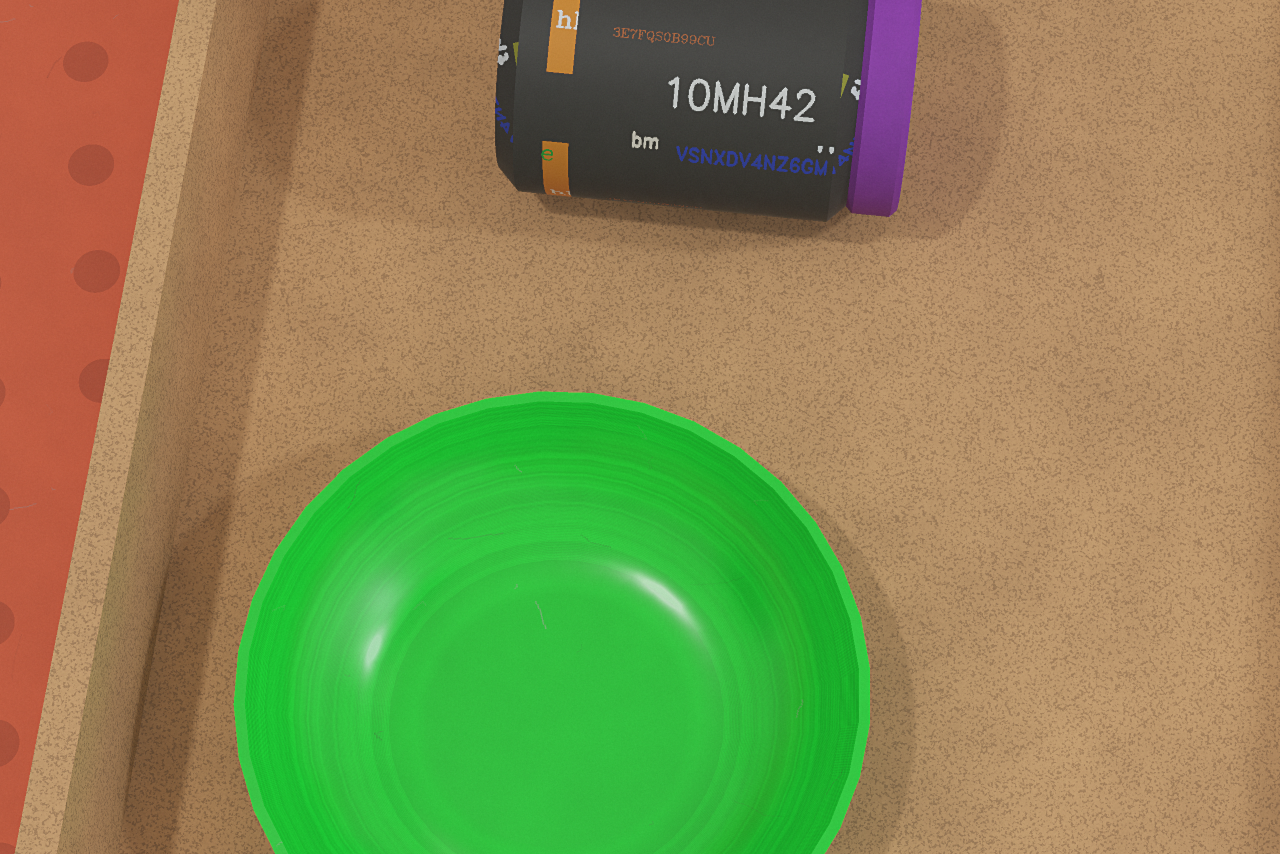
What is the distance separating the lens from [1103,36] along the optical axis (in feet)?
2.955

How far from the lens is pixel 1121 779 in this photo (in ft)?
2.679

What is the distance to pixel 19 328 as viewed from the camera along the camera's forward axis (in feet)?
2.859

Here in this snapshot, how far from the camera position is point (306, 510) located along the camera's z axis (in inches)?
31.80

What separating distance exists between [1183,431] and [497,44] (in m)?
0.241

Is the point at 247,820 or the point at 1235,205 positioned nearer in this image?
the point at 247,820

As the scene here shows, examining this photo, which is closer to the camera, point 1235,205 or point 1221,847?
point 1221,847

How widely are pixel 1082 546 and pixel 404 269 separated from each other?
21.7 centimetres

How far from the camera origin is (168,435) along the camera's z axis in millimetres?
821

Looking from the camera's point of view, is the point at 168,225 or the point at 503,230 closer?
the point at 168,225

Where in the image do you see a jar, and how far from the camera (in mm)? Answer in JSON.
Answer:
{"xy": [709, 102], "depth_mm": 813}

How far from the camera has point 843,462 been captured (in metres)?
0.851

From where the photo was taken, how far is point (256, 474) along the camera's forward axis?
0.851 meters

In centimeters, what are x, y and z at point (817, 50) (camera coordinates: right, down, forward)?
(4.9, -10.5, 81.0)

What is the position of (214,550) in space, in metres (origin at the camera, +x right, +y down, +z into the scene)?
(-0.123, 0.036, 0.843)

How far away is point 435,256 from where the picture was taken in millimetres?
876

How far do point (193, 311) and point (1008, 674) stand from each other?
0.255 metres

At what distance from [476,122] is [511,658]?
0.172m
